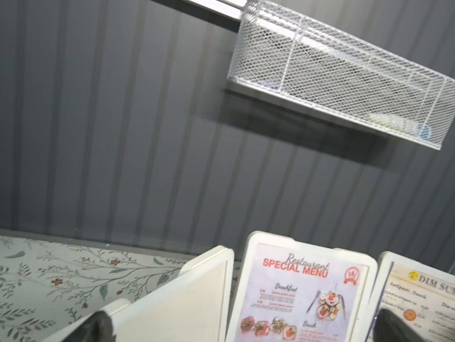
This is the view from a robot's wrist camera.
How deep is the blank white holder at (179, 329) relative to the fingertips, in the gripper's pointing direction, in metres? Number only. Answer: 0.073
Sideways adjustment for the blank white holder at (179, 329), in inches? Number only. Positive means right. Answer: -1.9
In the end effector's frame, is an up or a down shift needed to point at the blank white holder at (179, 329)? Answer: down
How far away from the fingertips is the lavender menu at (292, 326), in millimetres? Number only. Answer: 248
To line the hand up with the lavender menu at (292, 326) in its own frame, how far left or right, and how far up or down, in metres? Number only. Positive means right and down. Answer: [0.060, 0.199]
